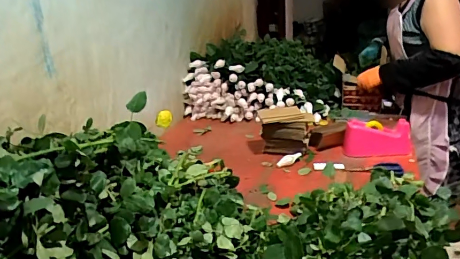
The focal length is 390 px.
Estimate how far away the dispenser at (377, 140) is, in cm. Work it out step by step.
Edge pixels: (344, 138), (410, 137)
True size ≈ 22.3 cm
Size in the image = √((410 - 344)² + (138 - 137)²) = 66 px
Depth = focal length × true size / size in the image = 390 × 22.3 / 66 = 131.8 cm
